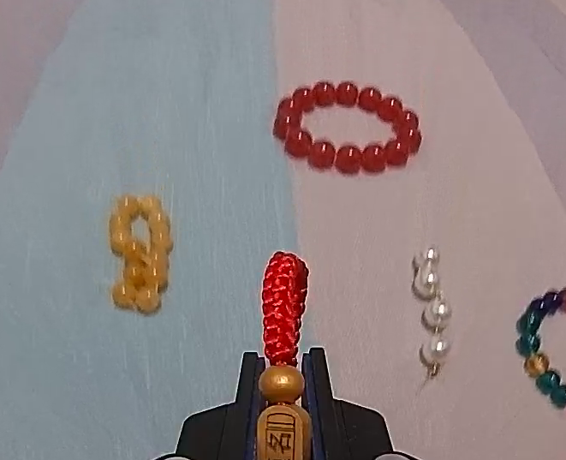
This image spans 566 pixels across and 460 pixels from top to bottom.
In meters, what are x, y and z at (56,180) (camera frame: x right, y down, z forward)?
(-0.111, -0.025, 0.240)

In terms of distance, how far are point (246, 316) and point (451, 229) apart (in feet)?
0.351

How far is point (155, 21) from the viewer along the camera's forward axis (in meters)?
0.343

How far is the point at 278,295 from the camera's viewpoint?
0.128m

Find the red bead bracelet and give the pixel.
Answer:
(347,127)

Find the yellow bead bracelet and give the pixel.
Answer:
(138, 266)

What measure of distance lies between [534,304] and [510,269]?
0.022 metres

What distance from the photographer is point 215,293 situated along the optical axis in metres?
0.210

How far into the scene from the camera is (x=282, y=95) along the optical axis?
0.295 m

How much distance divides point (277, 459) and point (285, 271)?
0.055 m

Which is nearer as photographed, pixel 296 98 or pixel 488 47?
pixel 296 98

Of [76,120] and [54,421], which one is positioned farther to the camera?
[76,120]

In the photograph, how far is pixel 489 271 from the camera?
22.9 cm

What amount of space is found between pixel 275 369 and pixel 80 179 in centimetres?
17.8

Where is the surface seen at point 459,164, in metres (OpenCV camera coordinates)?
(0.095, -0.035, 0.271)

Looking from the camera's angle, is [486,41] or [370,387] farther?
[486,41]

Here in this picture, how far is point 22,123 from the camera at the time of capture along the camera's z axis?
10.42 inches

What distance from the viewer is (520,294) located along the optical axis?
0.728ft

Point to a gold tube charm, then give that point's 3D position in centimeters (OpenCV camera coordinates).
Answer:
[282,445], at (0.0, 3.8, 8.7)

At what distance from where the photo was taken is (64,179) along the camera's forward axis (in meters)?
0.241

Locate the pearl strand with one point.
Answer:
(432, 313)
